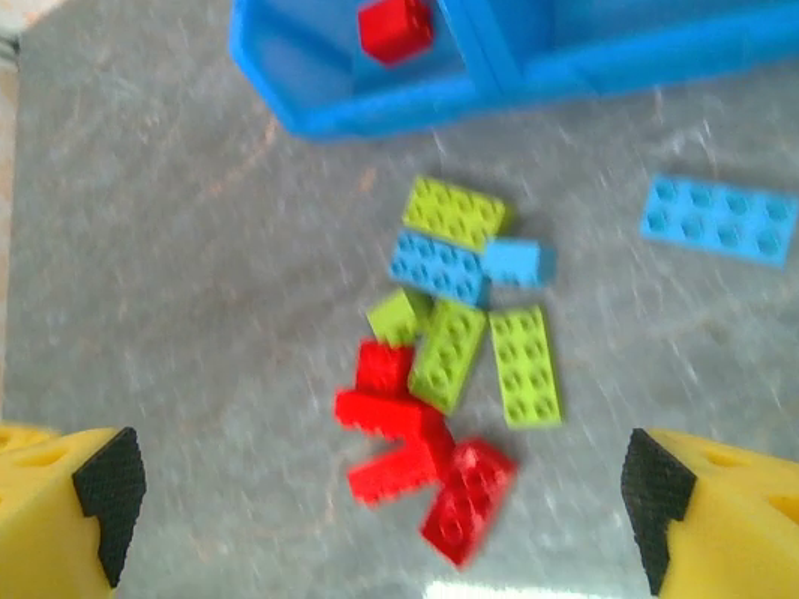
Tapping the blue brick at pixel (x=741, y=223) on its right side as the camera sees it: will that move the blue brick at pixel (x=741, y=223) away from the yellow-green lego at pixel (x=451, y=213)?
no
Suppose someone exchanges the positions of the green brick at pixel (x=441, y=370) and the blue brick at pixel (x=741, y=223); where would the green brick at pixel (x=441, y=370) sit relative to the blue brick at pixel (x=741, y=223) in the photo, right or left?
right
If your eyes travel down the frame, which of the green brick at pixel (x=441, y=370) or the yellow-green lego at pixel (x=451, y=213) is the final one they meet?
the green brick
